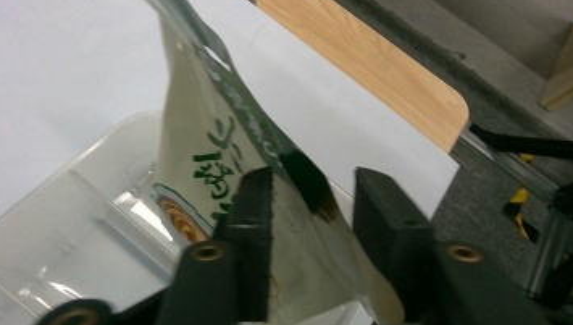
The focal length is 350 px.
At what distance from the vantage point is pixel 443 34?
128.6 cm

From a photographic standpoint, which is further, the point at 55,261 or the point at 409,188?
the point at 409,188

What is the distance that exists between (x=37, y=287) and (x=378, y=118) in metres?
0.262

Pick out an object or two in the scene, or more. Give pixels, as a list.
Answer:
- pouch [241,151]

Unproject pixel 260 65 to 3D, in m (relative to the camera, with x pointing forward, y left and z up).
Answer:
(0.290, 0.021, 0.079)

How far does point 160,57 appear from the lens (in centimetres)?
27.1

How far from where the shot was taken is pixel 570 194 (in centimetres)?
103.7

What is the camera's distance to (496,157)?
109.8 cm

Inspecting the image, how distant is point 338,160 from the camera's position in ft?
0.884

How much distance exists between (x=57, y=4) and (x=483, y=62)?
1361 millimetres

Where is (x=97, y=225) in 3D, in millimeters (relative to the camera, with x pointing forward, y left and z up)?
(212, 116, -39)

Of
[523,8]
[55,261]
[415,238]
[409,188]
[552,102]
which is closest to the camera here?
[415,238]

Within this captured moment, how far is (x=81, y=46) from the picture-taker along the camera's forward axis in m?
0.260

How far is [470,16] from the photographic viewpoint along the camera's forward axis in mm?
1363

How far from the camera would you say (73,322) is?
5.4cm

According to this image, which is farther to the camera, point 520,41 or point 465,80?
point 520,41

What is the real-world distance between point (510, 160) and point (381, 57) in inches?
38.11

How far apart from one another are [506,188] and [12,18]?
122.2 cm
